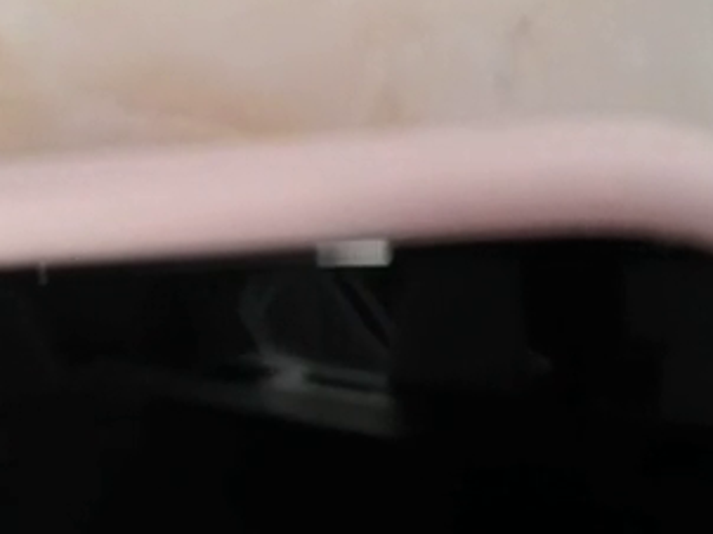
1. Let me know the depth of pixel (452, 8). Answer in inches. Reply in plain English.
Pixel (452, 8) lies at roughly 4.9 in from the camera.
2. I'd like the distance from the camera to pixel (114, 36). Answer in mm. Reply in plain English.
Measured from the camera, pixel (114, 36) is 104 mm away.
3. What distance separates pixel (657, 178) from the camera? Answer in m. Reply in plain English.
Pixel (657, 178) lies at roughly 0.145 m from the camera.
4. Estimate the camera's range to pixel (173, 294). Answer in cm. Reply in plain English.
From where the picture was taken, pixel (173, 294) is about 10.5 cm away.
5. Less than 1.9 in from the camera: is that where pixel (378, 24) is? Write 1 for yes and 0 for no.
0
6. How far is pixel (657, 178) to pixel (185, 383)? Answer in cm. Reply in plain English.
From pixel (657, 178) to pixel (185, 383) it is 6.8 cm.
